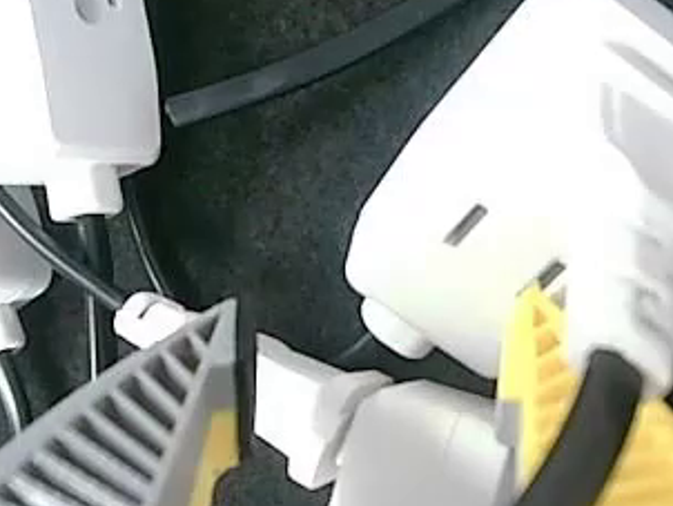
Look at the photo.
Q1. I'd like to know how much farther the spot at pixel (21, 261) is than the spot at pixel (616, 375) from where the camera is. Answer in cm. No need to be exact. Digits only.
A1. 7

Q2. From this vantage point, how far off is the spot at pixel (114, 52) (cm)? No need to be exact. Digits only.
A2. 15

Q3. Is it the spot at pixel (116, 426) or the spot at pixel (371, 90) that's closer to the camera?
A3. spot at pixel (116, 426)

Q4. What is the Euclidean distance between the spot at pixel (116, 426) and the spot at pixel (616, 375) (cm)? No need to be exact. Digits only.
A4. 5

Q5. Depth estimate for the spot at pixel (215, 166), please. Answer in cm. No need to be exact. Digits only.
A5. 17

Q6. I want to know how far the spot at pixel (322, 12) is from the camera. Answer in cm. No need to be exact. Digits only.
A6. 17

